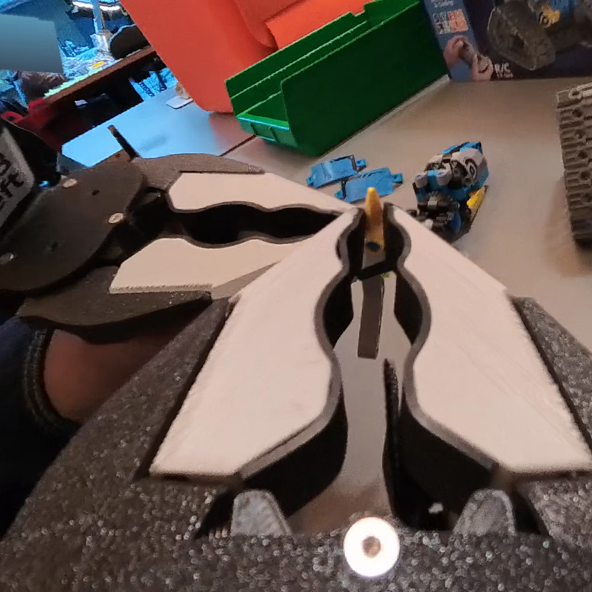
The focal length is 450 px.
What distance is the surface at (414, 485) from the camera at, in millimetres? 209 millimetres.
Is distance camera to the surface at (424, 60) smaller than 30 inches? Yes.
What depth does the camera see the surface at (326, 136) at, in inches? 21.9 inches.
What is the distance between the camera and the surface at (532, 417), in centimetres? 6.7 centimetres.
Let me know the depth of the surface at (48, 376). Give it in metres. 0.243 metres.
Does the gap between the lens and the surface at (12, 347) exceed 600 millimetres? No.
